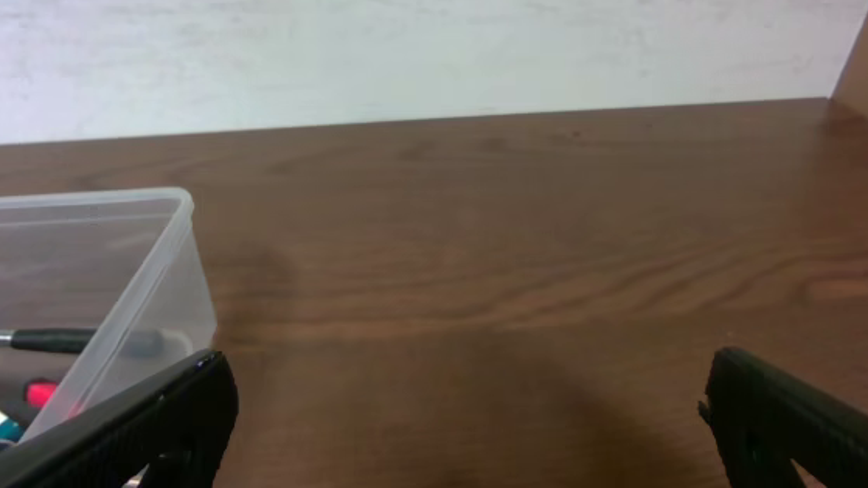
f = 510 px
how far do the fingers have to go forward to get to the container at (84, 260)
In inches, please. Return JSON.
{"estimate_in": 8.1}
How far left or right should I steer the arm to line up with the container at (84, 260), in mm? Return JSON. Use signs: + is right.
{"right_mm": -245}
